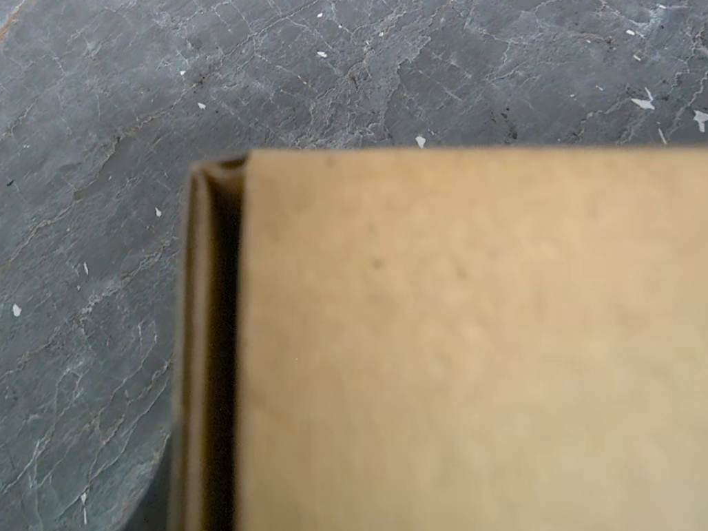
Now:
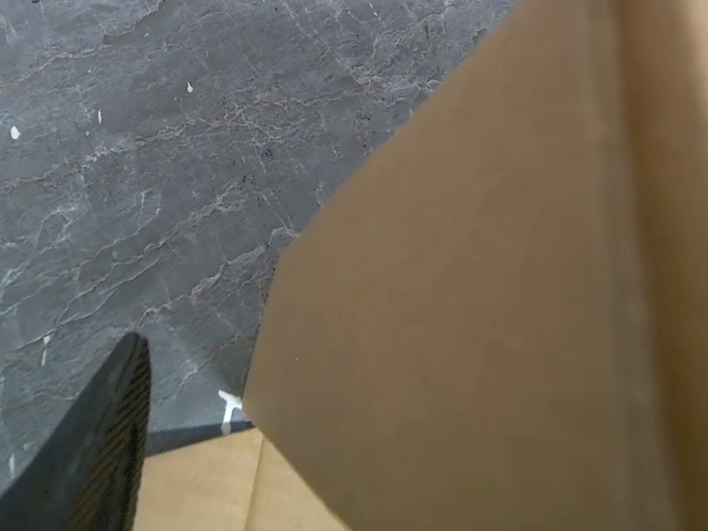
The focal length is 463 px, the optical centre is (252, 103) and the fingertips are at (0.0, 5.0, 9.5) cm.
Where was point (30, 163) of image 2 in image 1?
[35, 333]
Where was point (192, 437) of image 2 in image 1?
out of view
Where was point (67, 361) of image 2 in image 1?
[106, 512]
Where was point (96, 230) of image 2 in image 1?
[105, 375]
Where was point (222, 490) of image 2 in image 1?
out of view
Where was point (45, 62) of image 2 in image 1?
[29, 235]
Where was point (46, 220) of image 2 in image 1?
[60, 382]
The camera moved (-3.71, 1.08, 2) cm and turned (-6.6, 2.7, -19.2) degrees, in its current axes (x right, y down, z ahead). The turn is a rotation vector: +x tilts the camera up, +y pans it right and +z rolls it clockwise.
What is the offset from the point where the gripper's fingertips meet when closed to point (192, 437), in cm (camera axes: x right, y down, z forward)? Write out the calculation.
Same point in image 1: out of view, so can't triangulate
Depth by eye ≈ 15.3 cm
Right of the camera ≈ -2.0 cm
Down from the camera ≈ 10.4 cm
Offset = (right, down, depth) - fingertips = (-2.0, 10.4, 15.3) - (0.0, 5.0, 9.5) = (-2.0, 5.4, 5.8) cm
Between the fingers? no
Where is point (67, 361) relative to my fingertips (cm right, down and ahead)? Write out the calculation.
Same point in image 1: (106, 512)
Lens distortion: small, but non-square pixels can throw off triangulation
Depth by eye ≈ 15.7 cm
Right of the camera ≈ -6.3 cm
Down from the camera ≈ 8.2 cm
Offset = (right, down, depth) - fingertips = (-6.3, 8.2, 15.7) - (0.0, 5.0, 9.5) = (-6.3, 3.2, 6.2) cm
Between the fingers? no
